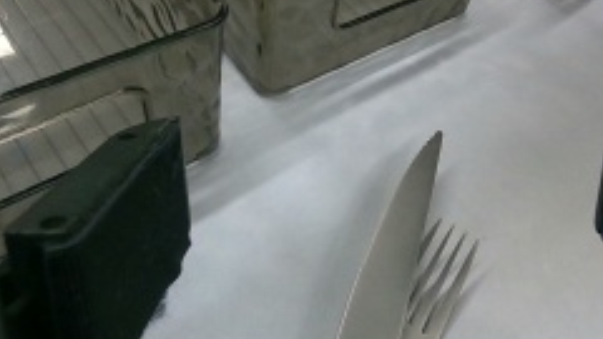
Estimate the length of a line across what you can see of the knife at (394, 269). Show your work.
Actual span ~ 1.8 cm
Edge pixels: (365, 263), (412, 274)
Span in the image = sqrt((412 - 365)**2 + (274 - 263)**2) = 48 px
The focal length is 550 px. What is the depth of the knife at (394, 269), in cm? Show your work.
Depth = focal length * actual span / span in the image = 550 * 1.8 / 48 = 20.6 cm
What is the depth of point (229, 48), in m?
0.269
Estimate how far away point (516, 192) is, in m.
0.253
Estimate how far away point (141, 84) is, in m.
0.178
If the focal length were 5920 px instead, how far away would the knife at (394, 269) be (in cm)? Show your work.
Depth = focal length * actual span / span in the image = 5920 * 1.8 / 48 = 222.0 cm
